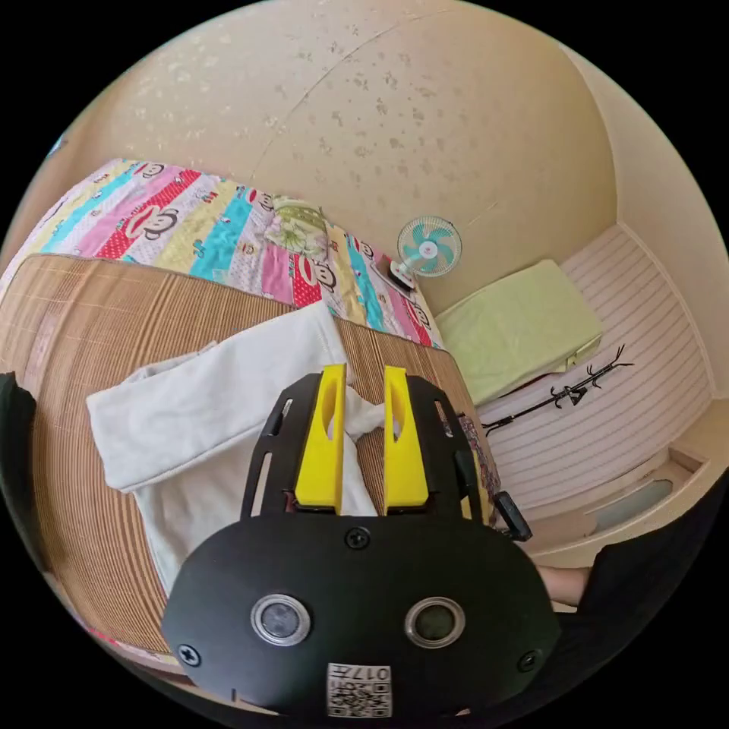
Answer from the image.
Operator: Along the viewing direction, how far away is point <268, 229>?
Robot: 0.73 m
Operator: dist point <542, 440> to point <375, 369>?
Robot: 2.03 m
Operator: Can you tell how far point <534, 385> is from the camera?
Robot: 1.74 m
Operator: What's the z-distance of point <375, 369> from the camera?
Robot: 0.77 m
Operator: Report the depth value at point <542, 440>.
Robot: 1.63 m
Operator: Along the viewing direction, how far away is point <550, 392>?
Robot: 1.62 m
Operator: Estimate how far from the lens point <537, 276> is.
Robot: 1.48 m
